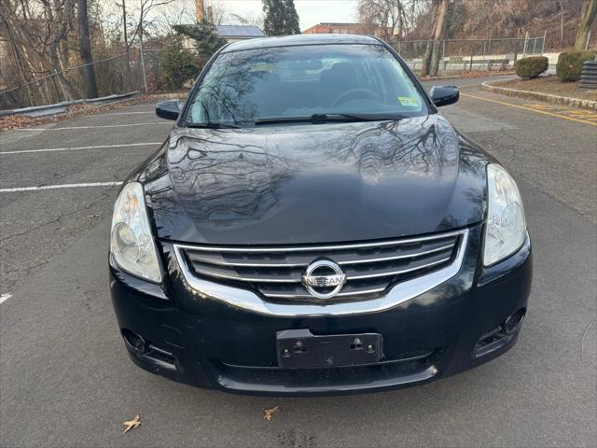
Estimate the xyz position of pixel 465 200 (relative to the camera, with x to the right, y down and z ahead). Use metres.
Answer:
(0.65, -0.09, 1.76)

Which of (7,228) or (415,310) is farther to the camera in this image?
(7,228)

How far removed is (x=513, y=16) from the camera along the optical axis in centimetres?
3978

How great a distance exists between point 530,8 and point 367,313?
49.6 m

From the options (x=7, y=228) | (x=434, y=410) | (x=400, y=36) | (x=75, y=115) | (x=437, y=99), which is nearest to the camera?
(x=434, y=410)

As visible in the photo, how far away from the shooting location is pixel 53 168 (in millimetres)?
6504

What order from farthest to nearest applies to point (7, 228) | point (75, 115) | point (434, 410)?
point (75, 115), point (7, 228), point (434, 410)

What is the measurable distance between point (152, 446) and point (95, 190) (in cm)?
410

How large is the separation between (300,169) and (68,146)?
7635 millimetres

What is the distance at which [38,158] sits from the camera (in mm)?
7246

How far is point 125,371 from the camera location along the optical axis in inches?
89.2

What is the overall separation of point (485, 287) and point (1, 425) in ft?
6.86

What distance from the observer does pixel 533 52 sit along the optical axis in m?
30.3

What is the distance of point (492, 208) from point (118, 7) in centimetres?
2542

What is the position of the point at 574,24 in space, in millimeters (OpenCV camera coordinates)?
(24357, -17598, 40062)

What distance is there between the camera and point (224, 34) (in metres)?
50.8

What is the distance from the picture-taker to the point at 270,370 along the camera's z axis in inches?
65.3

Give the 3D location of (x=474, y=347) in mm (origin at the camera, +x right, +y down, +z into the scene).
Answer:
(661, 465, 1705)

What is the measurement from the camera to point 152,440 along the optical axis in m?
1.85

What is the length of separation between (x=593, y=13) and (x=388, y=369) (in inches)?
666

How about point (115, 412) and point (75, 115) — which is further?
point (75, 115)

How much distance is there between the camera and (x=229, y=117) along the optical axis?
2723 mm

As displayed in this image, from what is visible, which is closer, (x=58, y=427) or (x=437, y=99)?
(x=58, y=427)
